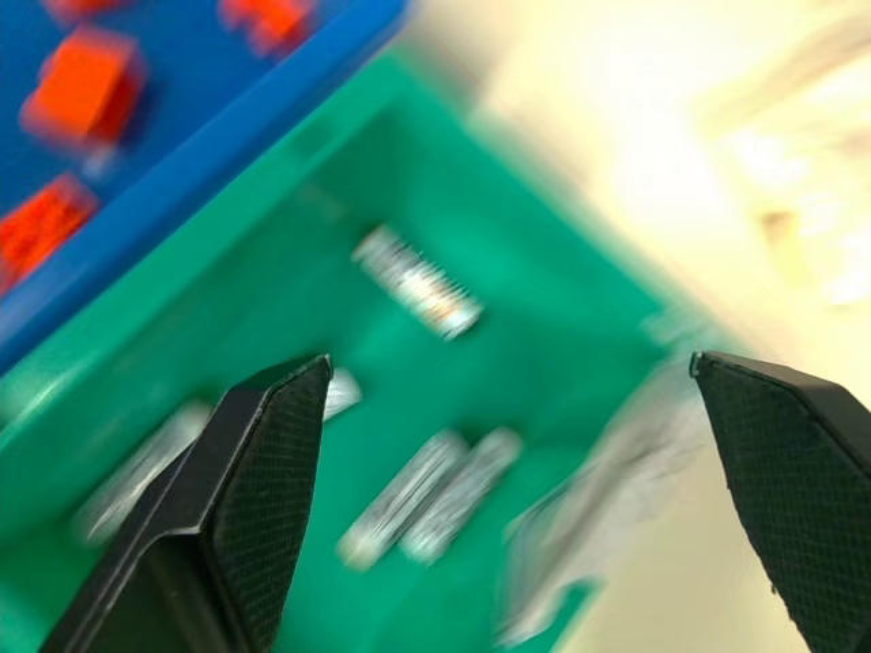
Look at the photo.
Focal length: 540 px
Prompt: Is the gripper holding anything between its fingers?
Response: No, the gripper's fingers are open with nothing held between them.

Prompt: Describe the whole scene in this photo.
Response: A green bin holding several small, pale cylindrical items and some crumpled clear plastic sits beside a blue bin with orange-red blocks in it. Two dark, textured gripper fingers reach in from the lower part of the view. The pale surface around the bins is brightly lit, and much of the picture is blurry.

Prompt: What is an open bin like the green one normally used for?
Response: It is normally used for storing or sorting small items.

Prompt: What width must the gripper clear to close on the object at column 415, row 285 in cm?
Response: ~2.0 cm

